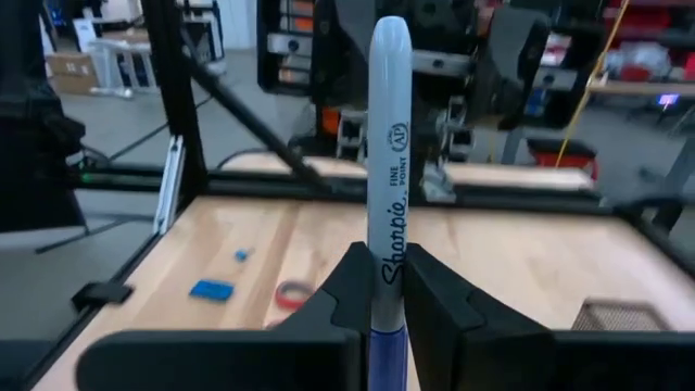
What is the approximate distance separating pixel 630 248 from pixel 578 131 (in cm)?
356.6

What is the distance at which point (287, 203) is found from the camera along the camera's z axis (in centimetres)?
58.6

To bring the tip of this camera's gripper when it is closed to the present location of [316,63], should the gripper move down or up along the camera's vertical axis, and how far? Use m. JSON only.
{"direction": "up", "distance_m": 0.090}

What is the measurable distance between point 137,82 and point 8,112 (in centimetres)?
411.4

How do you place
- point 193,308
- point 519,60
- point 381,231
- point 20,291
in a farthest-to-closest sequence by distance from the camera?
point 20,291 > point 193,308 > point 519,60 > point 381,231

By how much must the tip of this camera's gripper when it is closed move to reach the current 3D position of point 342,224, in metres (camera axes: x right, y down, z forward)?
(-0.021, 0.023, 0.432)

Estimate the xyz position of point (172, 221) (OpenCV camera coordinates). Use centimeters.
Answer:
(-26.6, 3.6, 52.4)

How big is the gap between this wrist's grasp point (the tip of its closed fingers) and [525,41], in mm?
134

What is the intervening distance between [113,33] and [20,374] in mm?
4910

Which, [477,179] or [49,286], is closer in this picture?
[477,179]

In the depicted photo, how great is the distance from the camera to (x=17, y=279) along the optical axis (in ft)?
4.968

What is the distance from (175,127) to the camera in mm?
532

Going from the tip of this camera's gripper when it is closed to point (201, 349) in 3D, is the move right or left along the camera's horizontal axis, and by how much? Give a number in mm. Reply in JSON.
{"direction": "left", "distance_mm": 25}

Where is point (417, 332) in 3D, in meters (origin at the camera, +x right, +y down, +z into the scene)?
(0.016, 0.032, 0.082)

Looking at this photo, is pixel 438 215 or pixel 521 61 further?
pixel 438 215

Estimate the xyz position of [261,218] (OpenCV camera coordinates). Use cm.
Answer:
(-13.7, 3.4, 54.5)

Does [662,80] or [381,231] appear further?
[662,80]

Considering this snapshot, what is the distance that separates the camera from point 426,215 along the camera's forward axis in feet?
1.870

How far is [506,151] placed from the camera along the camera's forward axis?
2491 mm

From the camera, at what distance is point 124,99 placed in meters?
3.979

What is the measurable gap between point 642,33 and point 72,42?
21.713 feet

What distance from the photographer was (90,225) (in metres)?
1.873

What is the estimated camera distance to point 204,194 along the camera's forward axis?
598 mm

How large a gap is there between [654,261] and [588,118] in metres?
4.167

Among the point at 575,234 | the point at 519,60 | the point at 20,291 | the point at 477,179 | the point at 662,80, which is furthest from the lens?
the point at 662,80

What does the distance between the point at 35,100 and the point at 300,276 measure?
0.487m

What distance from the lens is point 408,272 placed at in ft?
0.289
